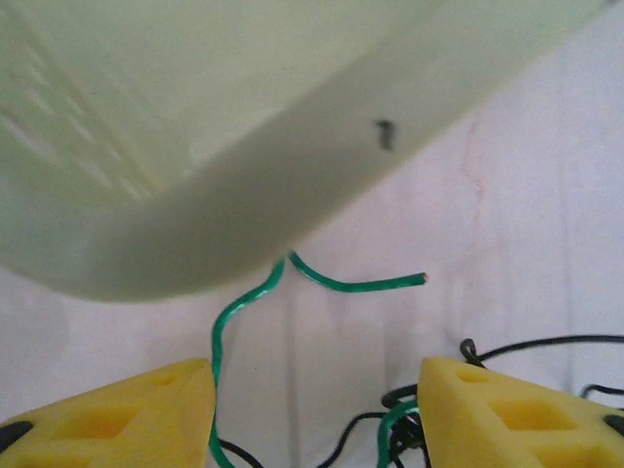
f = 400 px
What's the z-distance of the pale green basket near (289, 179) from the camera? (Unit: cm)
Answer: Roughly 11.9 cm.
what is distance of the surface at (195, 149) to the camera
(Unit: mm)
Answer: Roughly 114 mm.
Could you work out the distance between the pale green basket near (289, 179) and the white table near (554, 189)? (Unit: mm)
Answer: Roughly 88 mm.
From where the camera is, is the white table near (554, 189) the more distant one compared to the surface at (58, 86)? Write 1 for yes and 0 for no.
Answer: 1
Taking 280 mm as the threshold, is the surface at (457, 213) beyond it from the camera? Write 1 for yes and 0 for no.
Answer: 0
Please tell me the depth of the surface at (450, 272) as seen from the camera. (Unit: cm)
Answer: Roughly 12.3 cm.
